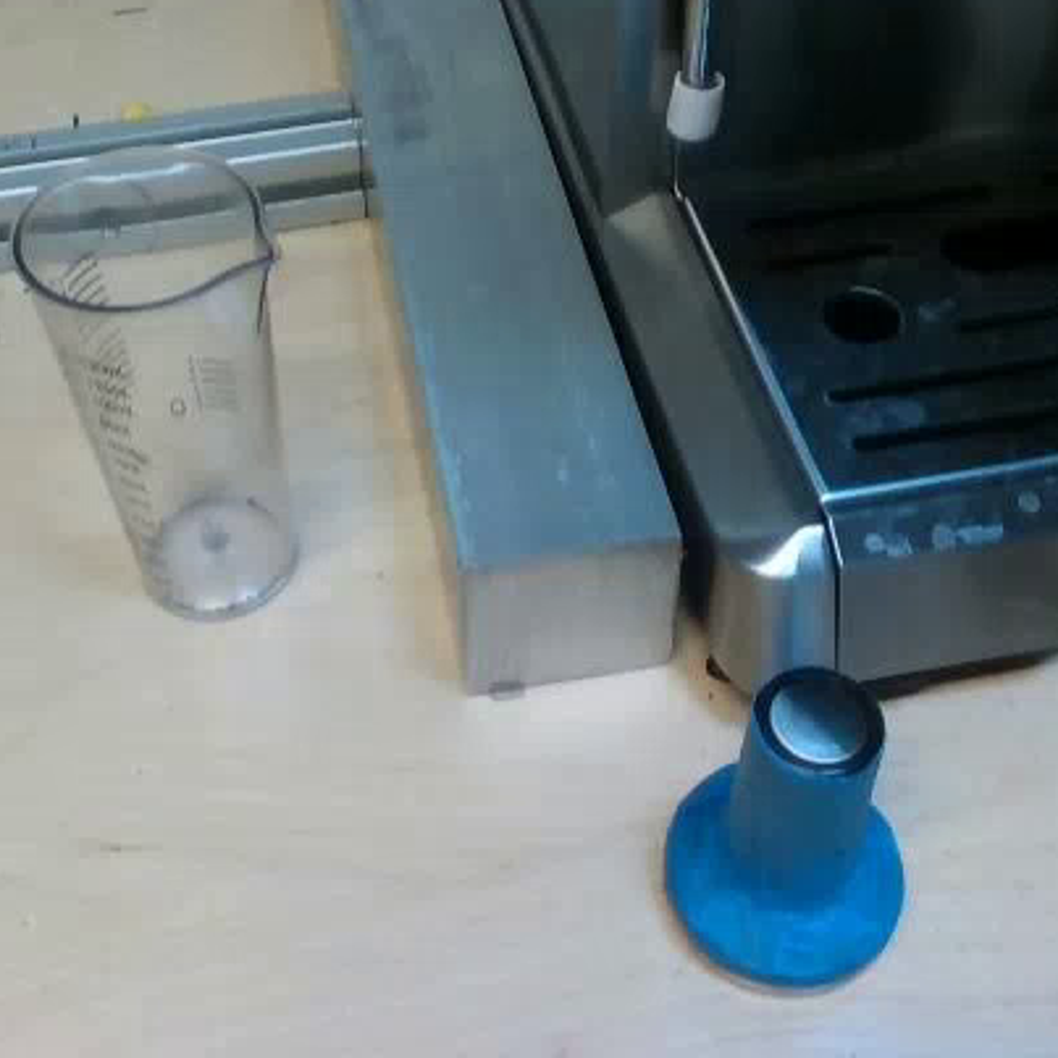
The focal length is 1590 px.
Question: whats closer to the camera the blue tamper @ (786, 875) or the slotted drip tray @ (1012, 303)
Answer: the blue tamper

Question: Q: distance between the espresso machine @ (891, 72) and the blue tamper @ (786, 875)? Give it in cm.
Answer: 21 cm

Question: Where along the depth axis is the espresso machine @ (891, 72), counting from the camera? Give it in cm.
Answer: 41 cm

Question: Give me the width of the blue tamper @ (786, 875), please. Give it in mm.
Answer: 45 mm

